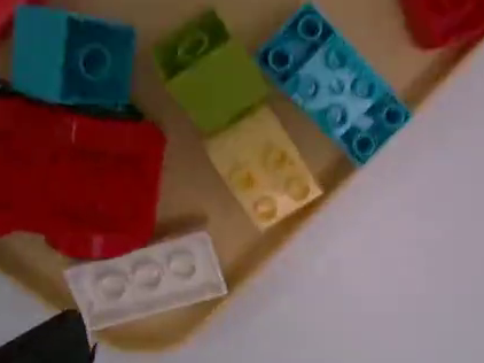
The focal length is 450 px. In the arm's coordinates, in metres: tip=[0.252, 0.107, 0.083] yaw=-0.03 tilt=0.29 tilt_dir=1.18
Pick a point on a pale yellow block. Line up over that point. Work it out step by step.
Pale yellow block: at (263, 167)
Going straight down, the gripper lands at: (274, 209)
Error right in the picture ~ -0.006 m
Error up in the picture ~ 0.018 m
Picture right, in the arm's axes = (cos(yaw), sin(yaw)) = (cos(-0.03), sin(-0.03)) = (1.000, -0.030)
Picture up, in the arm's axes = (-sin(yaw), cos(yaw)) = (0.030, 1.000)
Move = error right * picture right + error up * picture up = -0.006 * (1.000, -0.030) + 0.018 * (0.030, 1.000) = (-0.005, 0.018) m
Target = tip + move = (0.252, 0.107) + (-0.005, 0.018) = (0.247, 0.125) m
Distance to move = sqrt((-0.005)**2 + 0.018**2) = 0.019 m
Already lined up (within 0.02 m)? 0.019 < 0.02, so yes
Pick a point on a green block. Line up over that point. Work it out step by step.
Green block: at (213, 79)
Going straight down, the gripper lands at: (274, 209)
Error right in the picture ~ -0.024 m
Error up in the picture ~ 0.053 m
Picture right, in the arm's axes = (cos(yaw), sin(yaw)) = (cos(-0.03), sin(-0.03)) = (1.000, -0.030)
Picture up, in the arm's axes = (-sin(yaw), cos(yaw)) = (0.030, 1.000)
Move = error right * picture right + error up * picture up = -0.024 * (1.000, -0.030) + 0.053 * (0.030, 1.000) = (-0.022, 0.054) m
Target = tip + move = (0.252, 0.107) + (-0.022, 0.054) = (0.230, 0.161) m
Distance to move = sqrt((-0.022)**2 + 0.054**2) = 0.058 m
Already lined up (within 0.02 m)? 0.058 >= 0.02, so no
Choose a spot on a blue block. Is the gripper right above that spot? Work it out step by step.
Blue block: at (334, 84)
Going straight down, the gripper lands at: (274, 209)
Error right in the picture ~ 0.023 m
Error up in the picture ~ 0.052 m
Picture right, in the arm's axes = (cos(yaw), sin(yaw)) = (cos(-0.03), sin(-0.03)) = (1.000, -0.030)
Picture up, in the arm's axes = (-sin(yaw), cos(yaw)) = (0.030, 1.000)
Move = error right * picture right + error up * picture up = 0.023 * (1.000, -0.030) + 0.052 * (0.030, 1.000) = (0.025, 0.051) m
Target = tip + move = (0.252, 0.107) + (0.025, 0.051) = (0.277, 0.158) m
Distance to move = sqrt(0.025**2 + 0.051**2) = 0.057 m
Lined up (within 0.02 m)? 0.057 >= 0.02, so no
